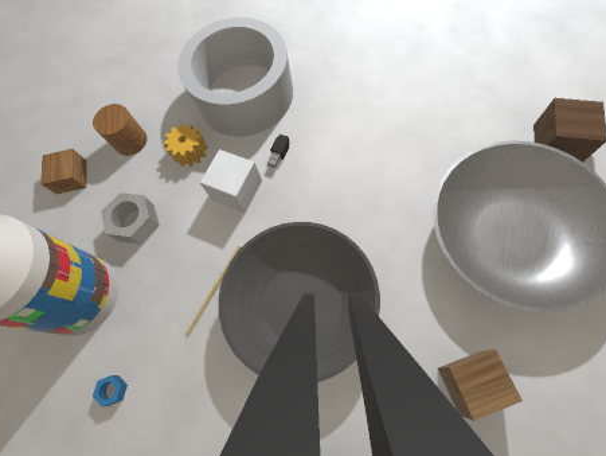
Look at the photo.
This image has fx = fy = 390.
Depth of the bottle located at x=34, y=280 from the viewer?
0.241m

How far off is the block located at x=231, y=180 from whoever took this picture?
0.318m

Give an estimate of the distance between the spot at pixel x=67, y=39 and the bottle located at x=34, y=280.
0.334m

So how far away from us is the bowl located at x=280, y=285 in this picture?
0.314m

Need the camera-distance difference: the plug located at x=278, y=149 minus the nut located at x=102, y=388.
0.052m

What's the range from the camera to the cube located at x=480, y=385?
0.249m

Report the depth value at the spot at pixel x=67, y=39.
0.442m

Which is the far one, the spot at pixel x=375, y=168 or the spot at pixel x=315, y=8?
the spot at pixel x=315, y=8

